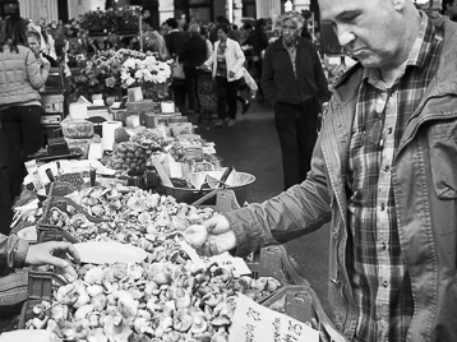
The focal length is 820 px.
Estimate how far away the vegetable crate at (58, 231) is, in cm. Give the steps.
Opposite edges: (38, 221), (101, 221)
Real size ≈ 26.2 cm
Size in the image = 101 - 38 = 63 px
Depth = focal length * real size / size in the image = 820 * 26.2 / 63 = 341.0 cm
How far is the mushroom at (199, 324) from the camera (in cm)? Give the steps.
Opposite edges: (191, 324), (207, 324)
Real size ≈ 4.3 cm
Size in the image = 207 - 191 = 16 px
Depth = focal length * real size / size in the image = 820 * 4.3 / 16 = 220.4 cm
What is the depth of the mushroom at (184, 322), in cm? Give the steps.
Opposite edges: (173, 321), (193, 321)
Real size ≈ 5.2 cm
Size in the image = 193 - 173 = 20 px
Depth = focal length * real size / size in the image = 820 * 5.2 / 20 = 213.2 cm
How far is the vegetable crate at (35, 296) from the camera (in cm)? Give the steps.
Opposite edges: (38, 267), (25, 328)
Real size ≈ 18.5 cm
Size in the image = sqrt((38 - 25)^2 + (328 - 267)^2) = 62 px
Depth = focal length * real size / size in the image = 820 * 18.5 / 62 = 244.7 cm
